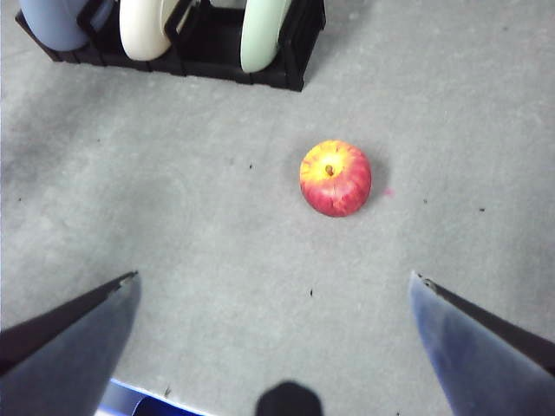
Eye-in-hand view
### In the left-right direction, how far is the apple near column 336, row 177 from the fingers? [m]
0.049m to the right

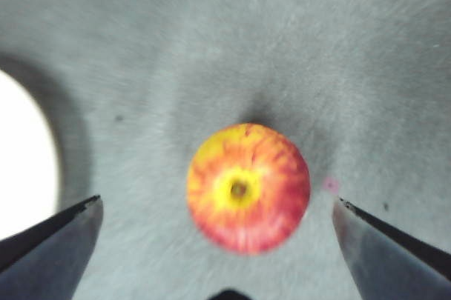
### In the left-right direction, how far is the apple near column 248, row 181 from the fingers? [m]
0.012m to the right

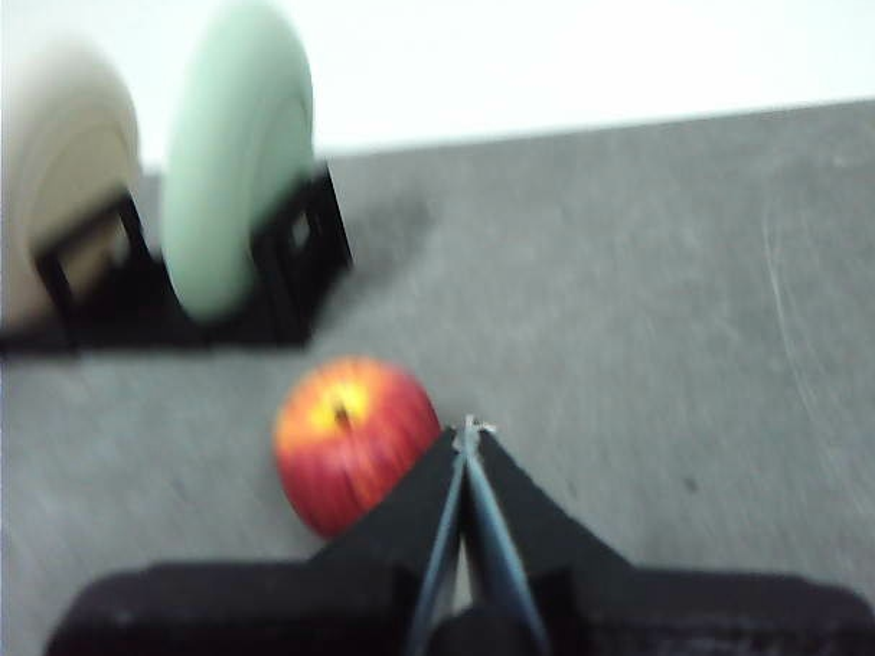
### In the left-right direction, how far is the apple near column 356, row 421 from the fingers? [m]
0.046m to the left

